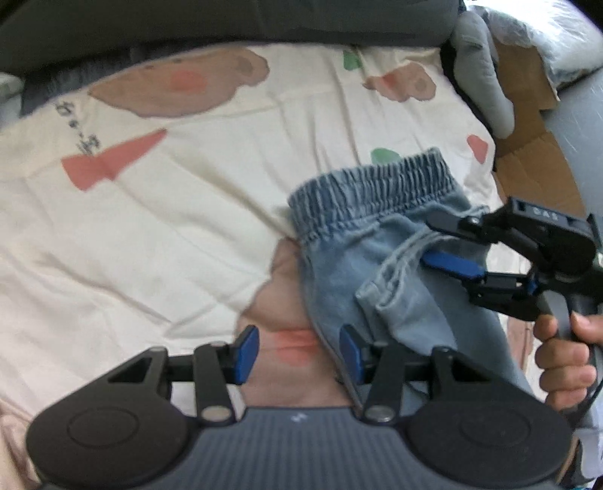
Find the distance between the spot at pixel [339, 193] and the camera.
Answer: 17.4 cm
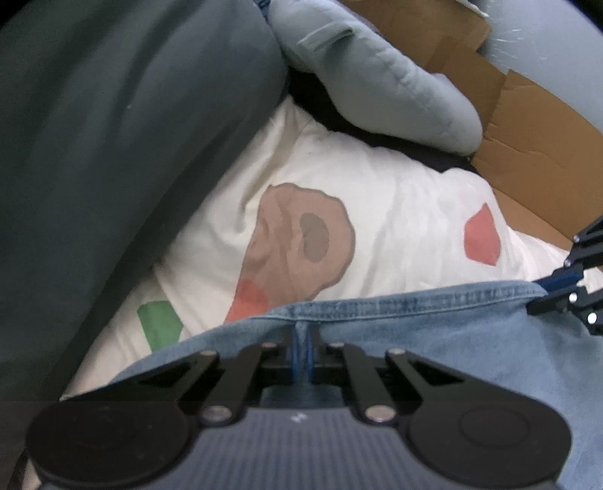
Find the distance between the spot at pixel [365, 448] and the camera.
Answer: 4.4 cm
